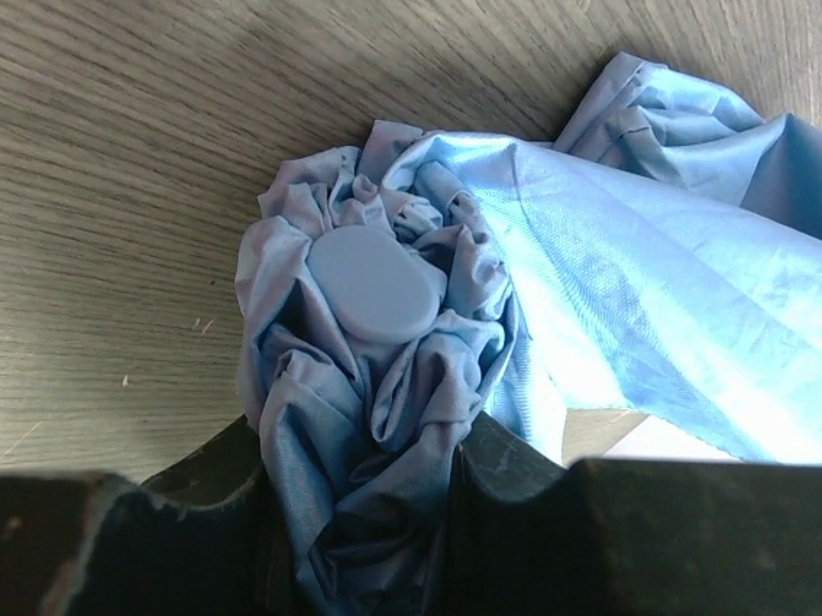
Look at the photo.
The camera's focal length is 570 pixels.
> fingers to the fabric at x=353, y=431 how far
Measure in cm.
approx. 5.9 cm
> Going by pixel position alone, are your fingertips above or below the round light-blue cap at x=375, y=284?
below
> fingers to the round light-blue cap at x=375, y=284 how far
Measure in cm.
approx. 5.9 cm
